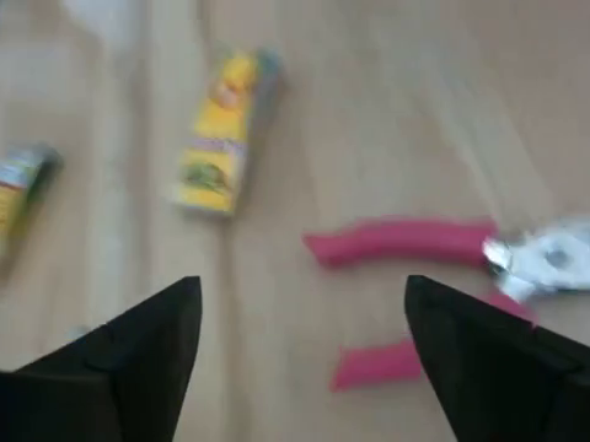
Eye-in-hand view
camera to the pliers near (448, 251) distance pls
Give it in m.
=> roughly 0.158 m
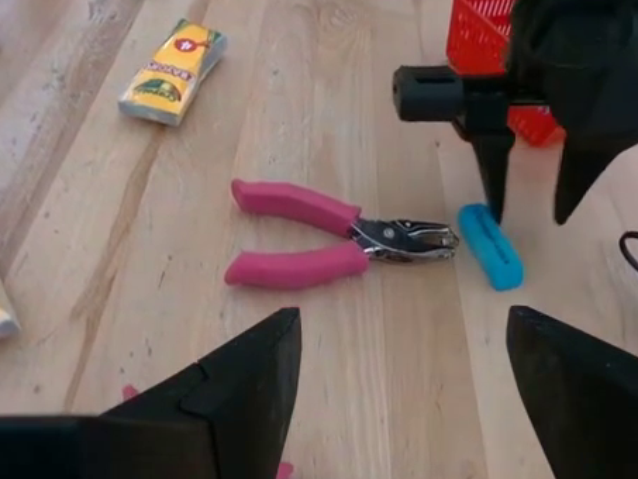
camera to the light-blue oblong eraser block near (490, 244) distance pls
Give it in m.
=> roughly 0.271 m
